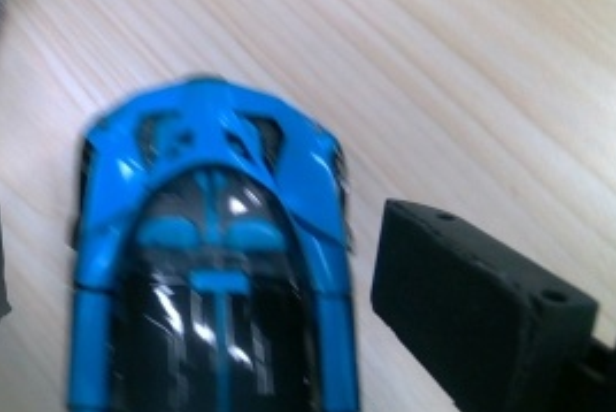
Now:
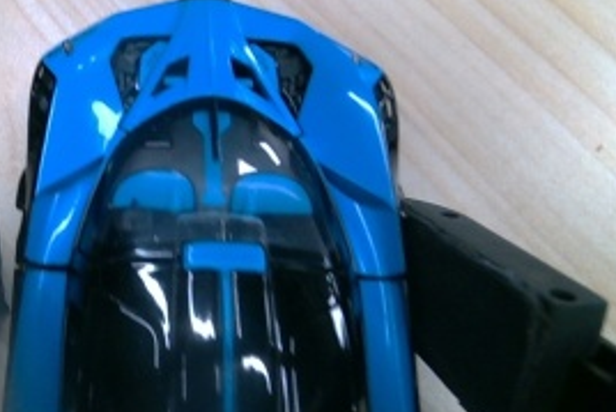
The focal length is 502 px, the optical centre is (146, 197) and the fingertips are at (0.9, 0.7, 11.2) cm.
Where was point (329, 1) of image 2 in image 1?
[303, 72]
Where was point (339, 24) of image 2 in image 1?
[311, 91]
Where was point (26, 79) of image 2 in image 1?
[65, 140]
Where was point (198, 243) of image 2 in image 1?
[201, 272]
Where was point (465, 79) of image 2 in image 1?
[411, 136]
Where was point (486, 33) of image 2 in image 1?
[428, 98]
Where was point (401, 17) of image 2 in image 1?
[360, 85]
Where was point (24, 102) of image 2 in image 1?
[65, 159]
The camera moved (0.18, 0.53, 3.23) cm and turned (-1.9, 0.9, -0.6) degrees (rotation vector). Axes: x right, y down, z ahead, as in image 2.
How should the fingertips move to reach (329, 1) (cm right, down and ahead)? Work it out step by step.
Match in image 1: (303, 72)
Lens distortion: small
With the camera's turn undone = (303, 72) rotated by (1.9, -0.9, 0.6) degrees = (297, 56)
Shift in y = 56 − 1 = 55 px
Pixels from centre = 56 − 197 = -141 px
Depth = (focal length × move down − pixels from centre × move ahead) ÷ shift = (502 × 0.53 − (-141) × 3.23) ÷ 55 = (266.06 − (-455.43)) ÷ 55 = 721.49 ÷ 55 = 13.1 cm
Right of the camera = (x − centre x) × depth ÷ focal length = (329 − 146) × 13.1 ÷ 502 = 4.8 cm
Down from the camera = (y − centre y) × depth ÷ focal length = (1 − 197) × 13.1 ÷ 502 = -5.1 cm
Offset = (right, down, depth) − fingertips = (4.8, -5.1, 13.1) − (0.9, 0.7, 11.2) = (3.9, -5.8, 1.9) cm
If I closed now, would that point be between the fingertips? no
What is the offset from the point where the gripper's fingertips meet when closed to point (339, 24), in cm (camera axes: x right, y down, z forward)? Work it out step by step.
Match in image 1: (311, 91)
Lens distortion: small
With the camera's turn undone = (311, 91) rotated by (1.9, -0.9, 0.6) degrees = (305, 76)
Shift in y = 76 − 24 = 52 px
Pixels from centre = 76 − 197 = -121 px
Depth = (focal length × move down − pixels from centre × move ahead) ÷ shift = (502 × 0.53 − (-121) × 3.23) ÷ 52 = (266.06 − (-390.83)) ÷ 52 = 656.89 ÷ 52 = 12.6 cm
Right of the camera = (x − centre x) × depth ÷ focal length = (339 − 146) × 12.6 ÷ 502 = 4.8 cm
Down from the camera = (y − centre y) × depth ÷ focal length = (24 − 197) × 12.6 ÷ 502 = -4.3 cm
Offset = (right, down, depth) − fingertips = (4.8, -4.3, 12.6) − (0.9, 0.7, 11.2) = (3.9, -5.0, 1.4) cm
If I closed now, would that point be between the fingertips? no
